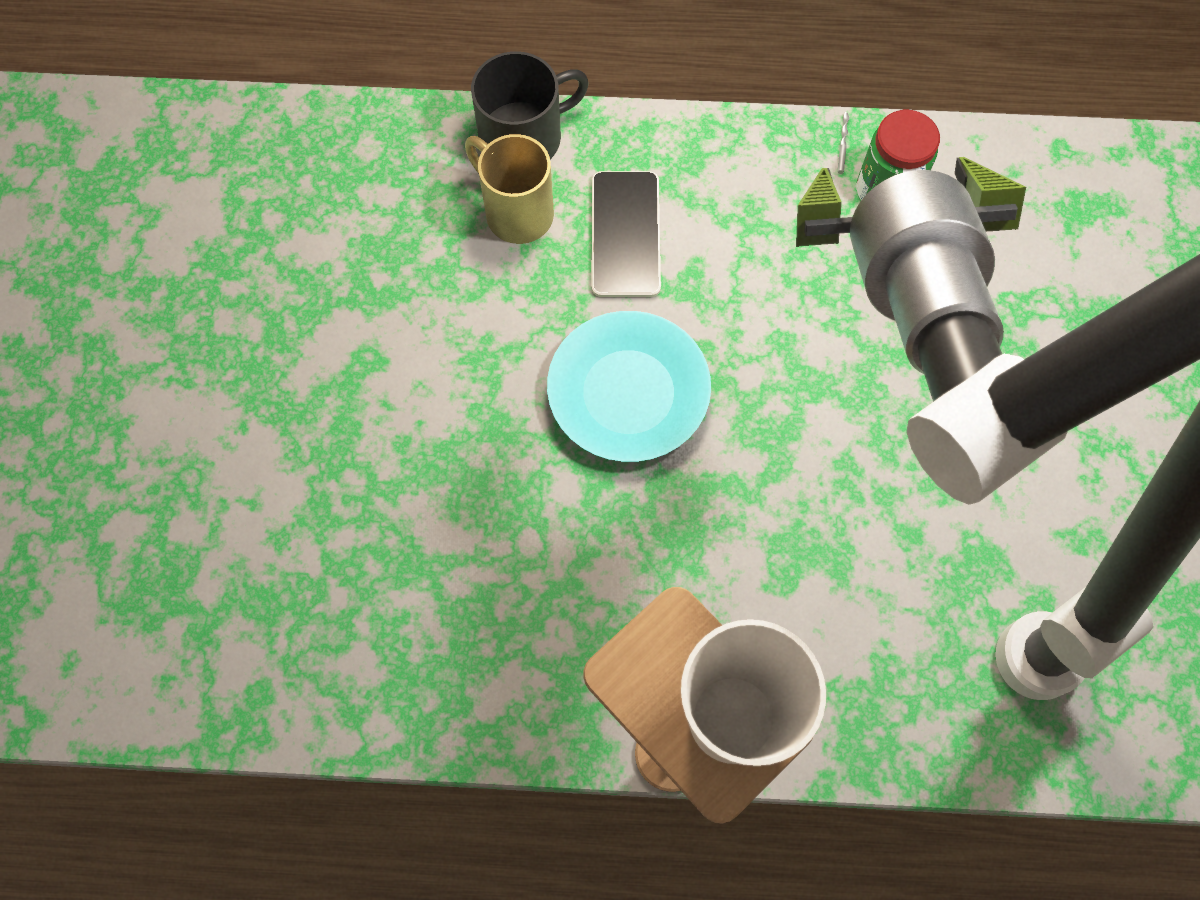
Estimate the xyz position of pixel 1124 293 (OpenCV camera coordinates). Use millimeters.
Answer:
(524, -156, 1213)

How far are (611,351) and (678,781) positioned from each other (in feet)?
1.740

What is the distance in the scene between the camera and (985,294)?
2.269 feet

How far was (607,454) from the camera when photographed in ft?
3.714

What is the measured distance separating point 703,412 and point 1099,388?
0.578 meters

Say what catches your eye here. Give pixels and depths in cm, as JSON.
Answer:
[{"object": "mug", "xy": [514, 174], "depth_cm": 123.2}]

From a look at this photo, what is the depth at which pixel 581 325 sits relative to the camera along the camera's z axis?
3.862ft

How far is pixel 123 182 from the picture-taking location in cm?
125.8

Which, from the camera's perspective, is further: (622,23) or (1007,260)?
(622,23)

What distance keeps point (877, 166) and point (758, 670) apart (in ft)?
2.048

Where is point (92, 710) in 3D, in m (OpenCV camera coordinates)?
(-0.448, 0.230, 1.072)

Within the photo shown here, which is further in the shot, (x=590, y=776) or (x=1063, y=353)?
(x=590, y=776)

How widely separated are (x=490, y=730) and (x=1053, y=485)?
570 mm

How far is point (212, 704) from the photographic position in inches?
42.26

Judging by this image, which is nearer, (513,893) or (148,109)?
(148,109)

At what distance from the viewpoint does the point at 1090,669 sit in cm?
93.5

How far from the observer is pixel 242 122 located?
1283 mm

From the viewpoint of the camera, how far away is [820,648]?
109.0 cm
